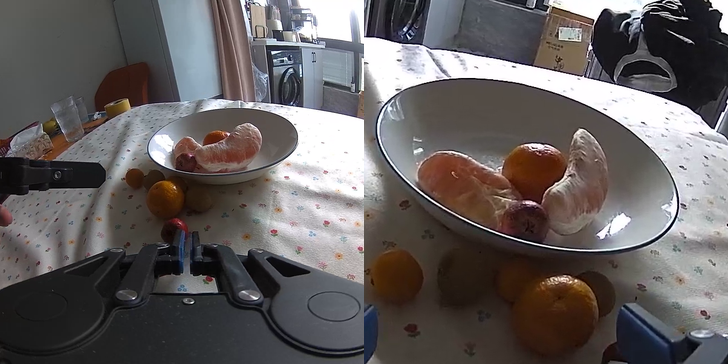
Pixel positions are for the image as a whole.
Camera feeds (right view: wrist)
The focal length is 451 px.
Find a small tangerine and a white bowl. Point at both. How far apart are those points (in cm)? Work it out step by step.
Small tangerine: pixel (396, 275), depth ~ 20.7 cm
White bowl: pixel (479, 115), depth ~ 35.3 cm
Difference across the image ~ 10.9 cm
Depth difference = 35.3 - 20.7 = 14.6 cm
Straight-line distance = sqrt(difference across the image**2 + depth difference**2) = sqrt(10.9**2 + 14.6**2) = 18.2 cm
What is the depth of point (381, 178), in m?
0.285
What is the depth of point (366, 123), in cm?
34.0
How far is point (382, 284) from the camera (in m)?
0.205
